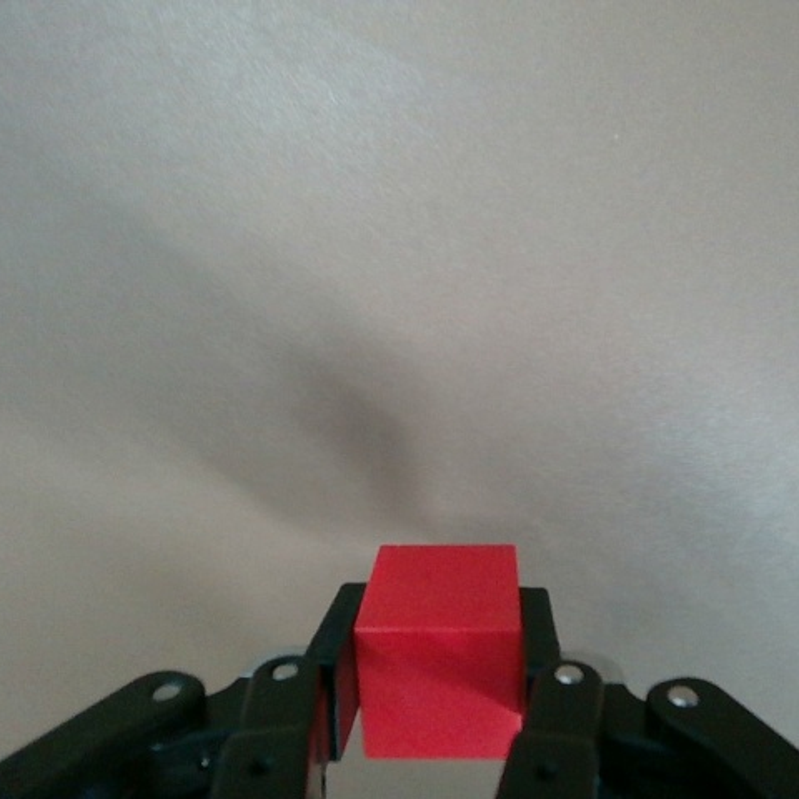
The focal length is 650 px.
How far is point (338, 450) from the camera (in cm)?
21.0
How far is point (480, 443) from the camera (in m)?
0.21
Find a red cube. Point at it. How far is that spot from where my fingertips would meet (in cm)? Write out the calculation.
Where the fingertips would meet: pixel (444, 650), depth ~ 16.4 cm
Red cube: pixel (436, 631), depth ~ 13.2 cm
Forward = object depth - fingertip depth = 13.2 - 16.4 = -3.2 cm
Right of the fingertips ~ 0.1 cm
Down from the fingertips ~ -1.6 cm
Straight-line distance = sqrt(forward**2 + right**2 + down**2) = sqrt((-3.2)**2 + 0.1**2 + (-1.6)**2) = 3.6 cm
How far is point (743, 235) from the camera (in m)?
0.20
